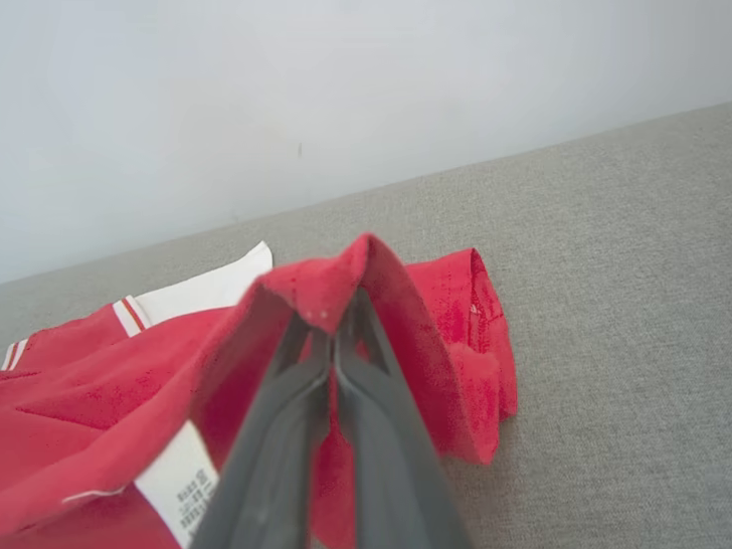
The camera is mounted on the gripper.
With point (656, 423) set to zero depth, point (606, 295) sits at 5.9 cm.
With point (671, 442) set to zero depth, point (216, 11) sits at 30.8 cm.
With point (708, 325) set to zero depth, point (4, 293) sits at 27.6 cm.
